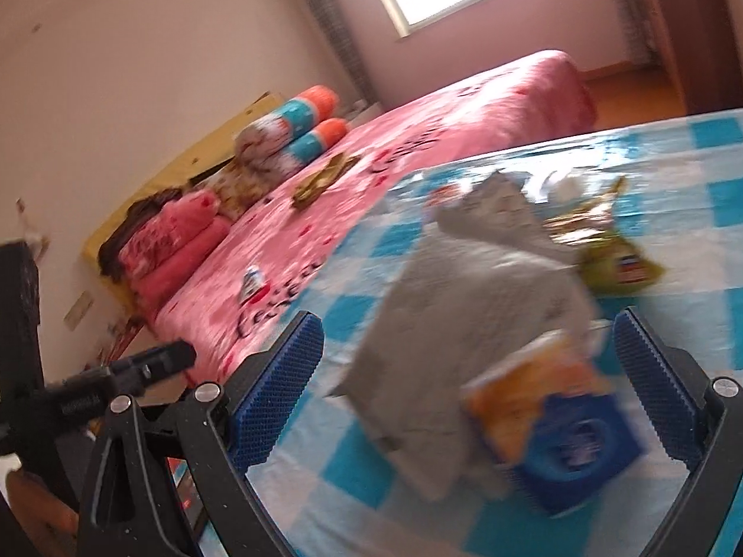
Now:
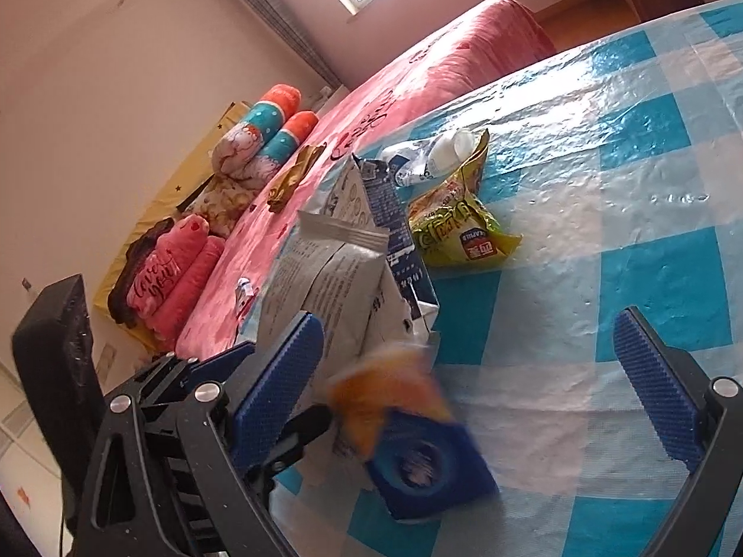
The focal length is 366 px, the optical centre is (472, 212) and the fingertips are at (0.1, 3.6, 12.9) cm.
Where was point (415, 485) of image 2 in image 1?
[579, 467]
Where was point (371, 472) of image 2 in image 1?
[520, 473]
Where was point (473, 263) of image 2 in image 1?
[620, 286]
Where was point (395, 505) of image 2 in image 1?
[552, 499]
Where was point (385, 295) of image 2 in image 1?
[565, 305]
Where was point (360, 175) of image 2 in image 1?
[515, 189]
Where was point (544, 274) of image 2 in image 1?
[679, 302]
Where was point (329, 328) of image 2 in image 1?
[501, 330]
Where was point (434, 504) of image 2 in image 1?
[592, 483]
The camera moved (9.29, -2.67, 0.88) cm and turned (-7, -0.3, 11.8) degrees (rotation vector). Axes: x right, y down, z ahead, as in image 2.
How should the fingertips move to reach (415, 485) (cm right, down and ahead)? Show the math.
Same point in image 1: (579, 467)
Lens distortion: too large to triangulate
Estimated depth ≈ 11.8 cm
Right of the camera ≈ -2.3 cm
Down from the camera ≈ 11.2 cm
Offset = (right, down, depth) - fingertips = (-2.3, 11.2, 11.8) - (0.1, 3.6, 12.9) = (-2.4, 7.6, -1.1) cm
Between the fingers? no
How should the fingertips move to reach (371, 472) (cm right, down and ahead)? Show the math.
Same point in image 1: (520, 473)
Lens distortion: too large to triangulate
Estimated depth ≈ 12.6 cm
Right of the camera ≈ -4.4 cm
Down from the camera ≈ 11.4 cm
Offset = (right, down, depth) - fingertips = (-4.4, 11.4, 12.6) - (0.1, 3.6, 12.9) = (-4.5, 7.8, -0.3) cm
Between the fingers? no
